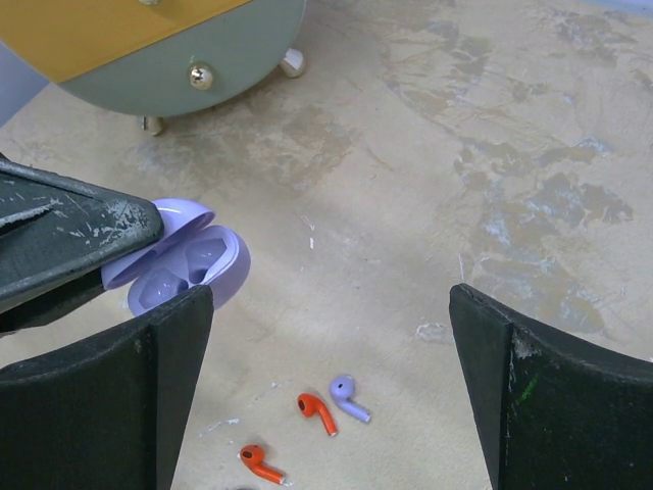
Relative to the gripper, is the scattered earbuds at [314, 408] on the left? Yep
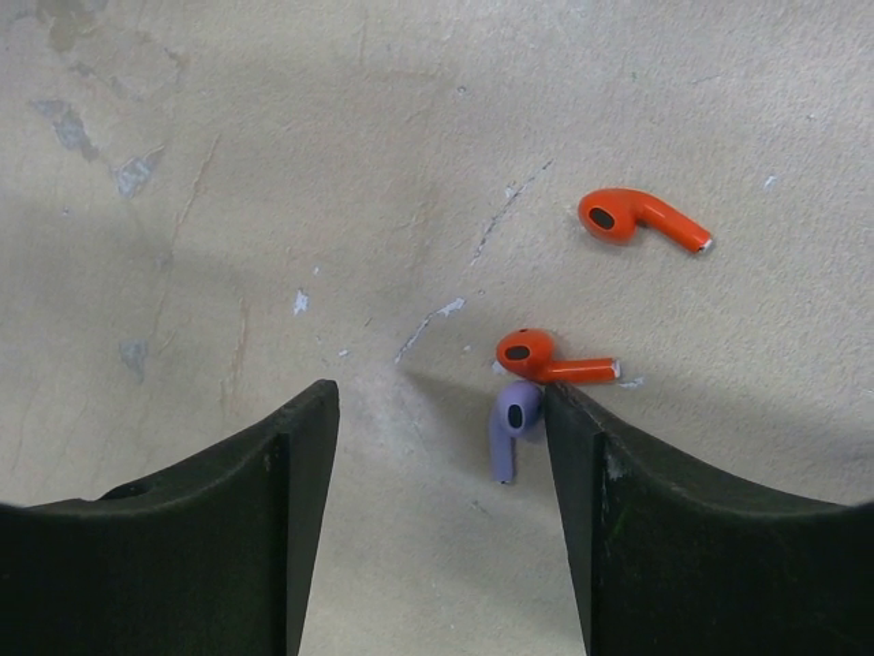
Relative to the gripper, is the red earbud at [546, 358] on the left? Nope
